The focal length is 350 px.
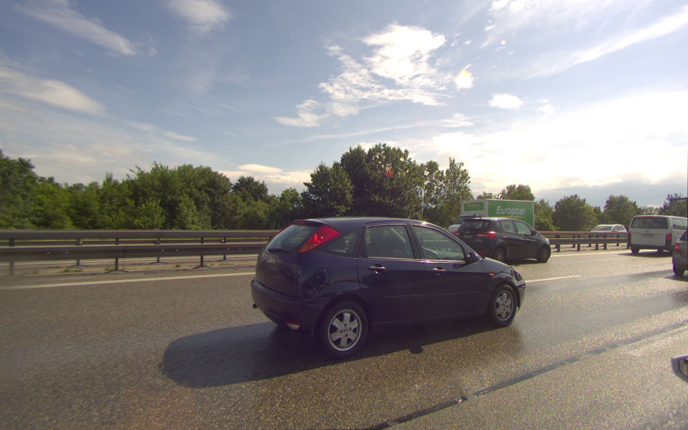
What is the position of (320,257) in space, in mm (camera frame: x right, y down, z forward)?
(-275, 404, 3691)

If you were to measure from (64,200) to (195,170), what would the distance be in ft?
65.2

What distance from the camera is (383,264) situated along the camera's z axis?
403 centimetres

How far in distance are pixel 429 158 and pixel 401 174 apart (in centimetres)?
892

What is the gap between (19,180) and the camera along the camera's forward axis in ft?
156

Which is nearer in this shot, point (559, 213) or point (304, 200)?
point (304, 200)

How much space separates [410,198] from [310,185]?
12.8 meters

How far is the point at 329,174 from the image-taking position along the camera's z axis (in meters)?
40.9

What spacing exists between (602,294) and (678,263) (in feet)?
16.9

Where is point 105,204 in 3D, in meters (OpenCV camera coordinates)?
(-31.40, -1.61, 45.95)

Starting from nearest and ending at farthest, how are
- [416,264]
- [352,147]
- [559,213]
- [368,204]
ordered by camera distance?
[416,264] → [368,204] → [352,147] → [559,213]

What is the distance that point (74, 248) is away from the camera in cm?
837

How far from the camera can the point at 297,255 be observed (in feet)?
11.8

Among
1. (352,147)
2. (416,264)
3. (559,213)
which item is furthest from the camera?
(559,213)

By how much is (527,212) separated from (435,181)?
23.3 metres

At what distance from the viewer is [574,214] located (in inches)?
2530

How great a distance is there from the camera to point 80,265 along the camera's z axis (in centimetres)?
966

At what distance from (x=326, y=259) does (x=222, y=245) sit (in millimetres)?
7195

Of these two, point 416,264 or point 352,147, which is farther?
point 352,147

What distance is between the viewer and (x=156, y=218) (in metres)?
43.7

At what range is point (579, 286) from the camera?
25.6 feet

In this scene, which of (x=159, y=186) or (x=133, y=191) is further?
(x=133, y=191)

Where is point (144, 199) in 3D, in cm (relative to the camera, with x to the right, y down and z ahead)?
(-2573, -220, 4503)
